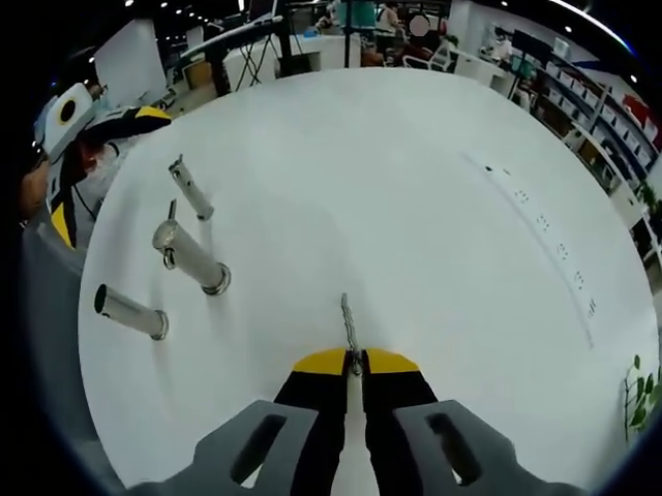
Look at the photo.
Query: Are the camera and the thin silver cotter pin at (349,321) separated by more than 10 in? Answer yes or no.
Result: no
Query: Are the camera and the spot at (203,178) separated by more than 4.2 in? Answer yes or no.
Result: yes
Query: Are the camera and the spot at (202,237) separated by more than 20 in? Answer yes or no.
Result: no
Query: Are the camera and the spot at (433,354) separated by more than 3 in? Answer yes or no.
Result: yes
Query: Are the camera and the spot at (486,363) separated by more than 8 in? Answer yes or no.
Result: no
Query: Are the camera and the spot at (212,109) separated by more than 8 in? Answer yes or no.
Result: yes
